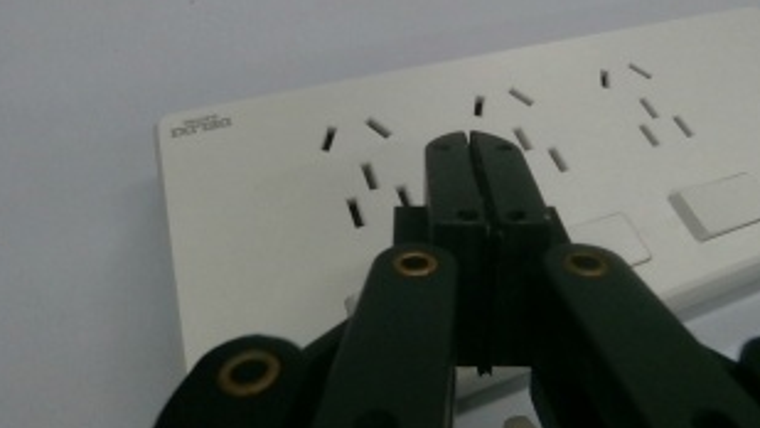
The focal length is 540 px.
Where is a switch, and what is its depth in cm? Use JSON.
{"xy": [721, 205], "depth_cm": 14.1}
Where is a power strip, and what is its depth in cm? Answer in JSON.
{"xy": [714, 163], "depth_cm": 15.1}
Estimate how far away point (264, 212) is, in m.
0.127
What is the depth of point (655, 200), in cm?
14.1
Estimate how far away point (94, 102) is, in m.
0.171
